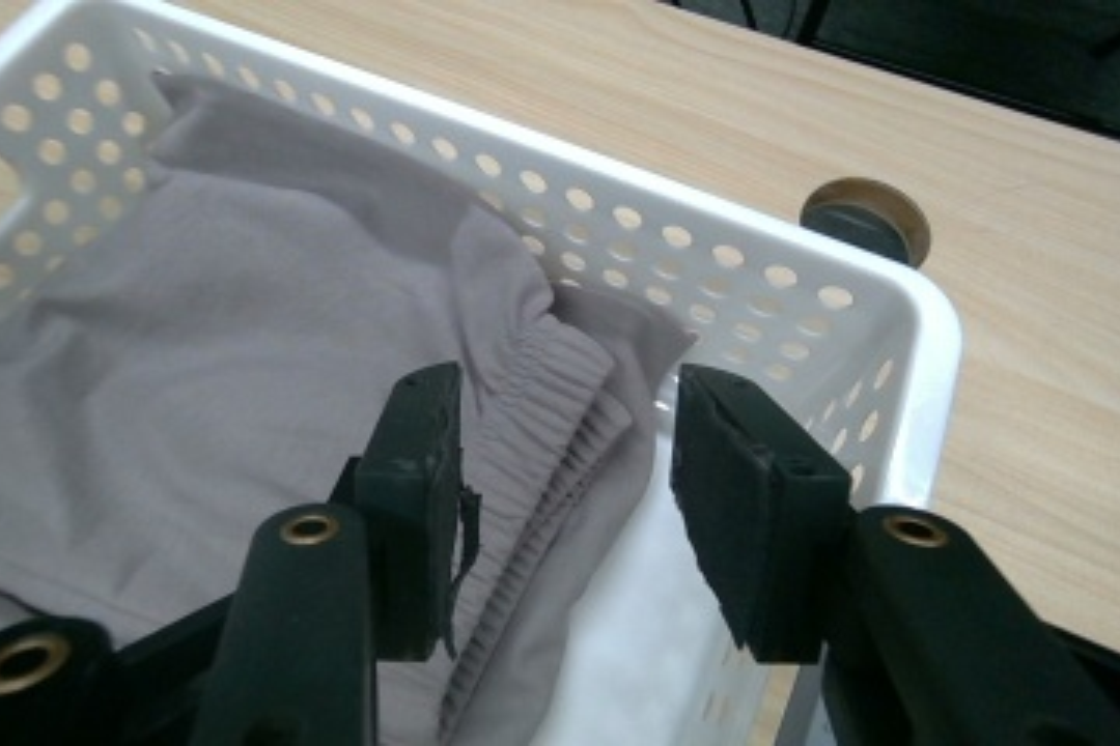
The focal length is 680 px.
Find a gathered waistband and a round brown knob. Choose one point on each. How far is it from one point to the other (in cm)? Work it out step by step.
Gathered waistband: pixel (552, 386), depth: about 20.3 cm
Round brown knob: pixel (866, 216), depth: about 27.3 cm
Gap across the image: about 14.9 cm
Depth gap = 27.3 - 20.3 = 7.0 cm
Straight-line distance = sqrt(gap across the image^2 + depth gap^2) = sqrt(14.9^2 + 7.0^2) = 16.5 cm
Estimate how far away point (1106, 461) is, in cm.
22.4
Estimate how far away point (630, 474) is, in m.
0.221
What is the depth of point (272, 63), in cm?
21.2
